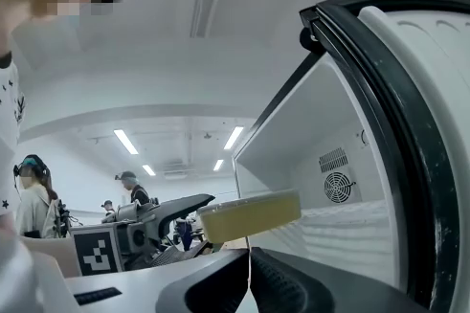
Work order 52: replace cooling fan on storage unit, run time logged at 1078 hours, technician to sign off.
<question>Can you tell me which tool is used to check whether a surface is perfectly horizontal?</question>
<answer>A spirit level</answer>
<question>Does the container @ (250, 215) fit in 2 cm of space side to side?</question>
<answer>No</answer>
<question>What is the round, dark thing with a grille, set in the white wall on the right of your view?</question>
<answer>It looks like a small ventilation fan behind a round grille.</answer>
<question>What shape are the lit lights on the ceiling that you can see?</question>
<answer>They are long, narrow rectangles.</answer>
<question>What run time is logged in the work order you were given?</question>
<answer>1078 hours</answer>
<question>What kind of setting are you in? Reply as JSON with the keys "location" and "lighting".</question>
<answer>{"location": "indoor room with white walls", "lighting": "ceiling lights"}</answer>
